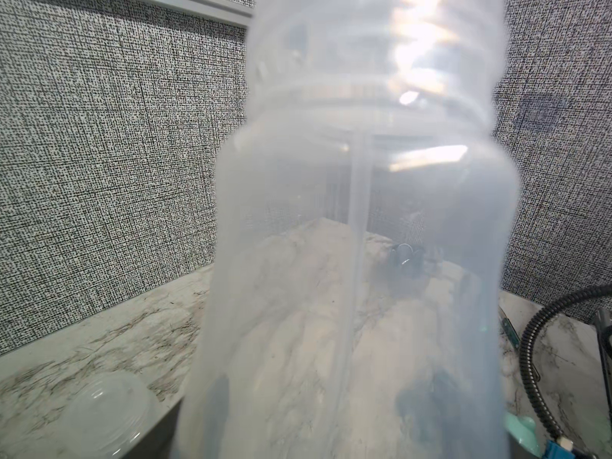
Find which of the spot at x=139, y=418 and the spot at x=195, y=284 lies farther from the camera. spot at x=195, y=284
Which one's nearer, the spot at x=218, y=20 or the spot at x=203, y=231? spot at x=218, y=20
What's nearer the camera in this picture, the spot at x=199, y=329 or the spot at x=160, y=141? spot at x=199, y=329
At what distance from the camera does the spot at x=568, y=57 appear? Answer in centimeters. 43.5
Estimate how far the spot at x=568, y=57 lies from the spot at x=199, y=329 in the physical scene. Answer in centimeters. 78.2
